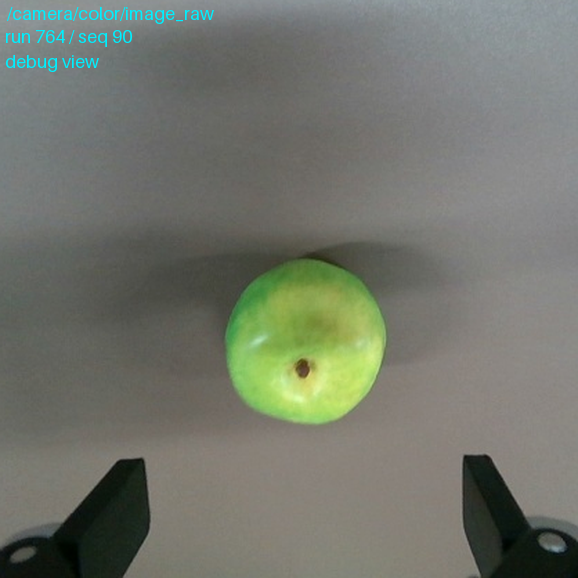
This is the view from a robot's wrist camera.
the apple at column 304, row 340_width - 8.0 cm
